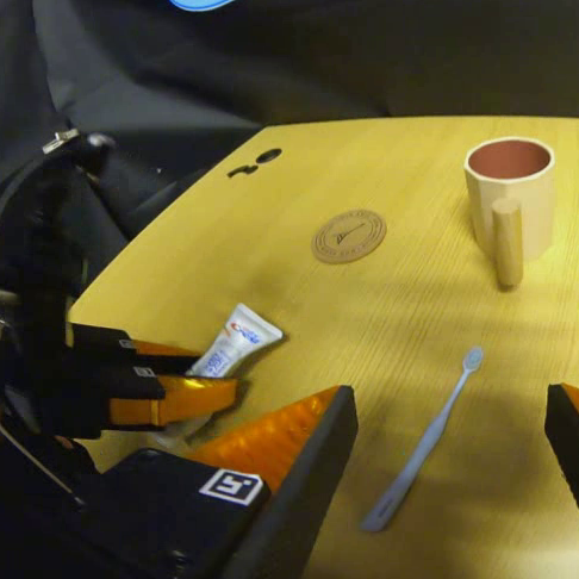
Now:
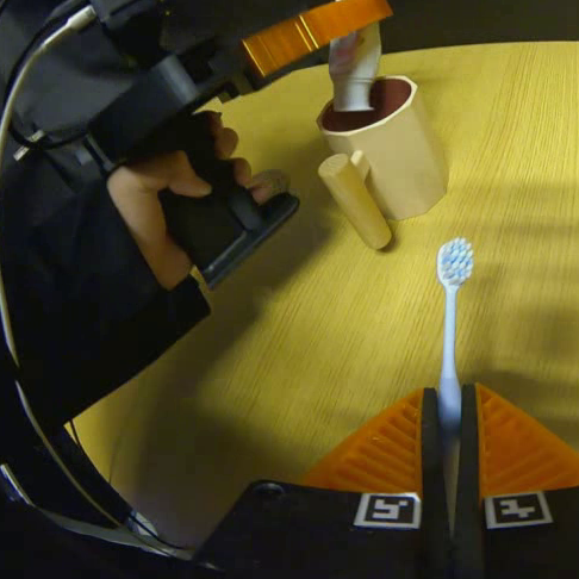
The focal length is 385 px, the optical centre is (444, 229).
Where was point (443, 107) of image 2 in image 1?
hidden
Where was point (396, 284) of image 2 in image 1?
[522, 317]
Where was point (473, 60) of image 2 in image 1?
[545, 129]
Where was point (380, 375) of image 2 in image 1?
[519, 396]
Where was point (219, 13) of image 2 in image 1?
[304, 44]
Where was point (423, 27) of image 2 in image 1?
[503, 94]
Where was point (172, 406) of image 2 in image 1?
hidden
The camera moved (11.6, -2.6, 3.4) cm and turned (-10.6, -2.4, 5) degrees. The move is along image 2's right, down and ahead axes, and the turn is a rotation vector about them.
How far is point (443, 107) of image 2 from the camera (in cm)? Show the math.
Same point in image 1: hidden, so can't triangulate
Depth by eye ≈ 40.6 cm
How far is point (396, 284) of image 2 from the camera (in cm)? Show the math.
Same point in image 1: (522, 317)
Lens distortion: too large to triangulate
Depth by eye ≈ 27.6 cm
